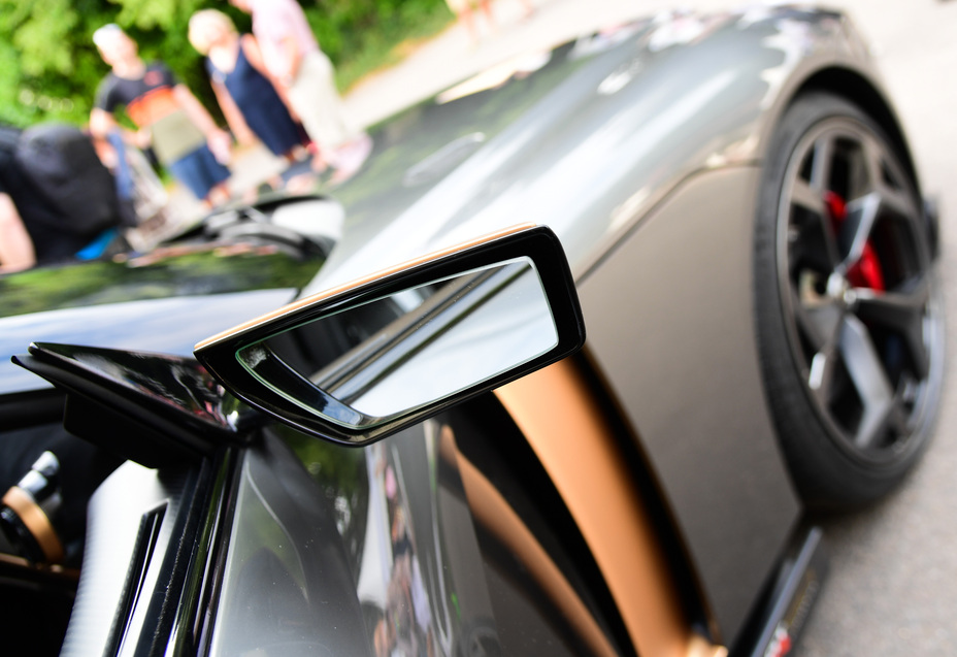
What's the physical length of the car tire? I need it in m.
approximately 0.69 meters
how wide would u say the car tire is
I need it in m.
approximately 0.31 meters
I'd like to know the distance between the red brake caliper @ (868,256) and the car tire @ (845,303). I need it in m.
approximately 0.23 meters
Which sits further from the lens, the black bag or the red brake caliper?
the black bag
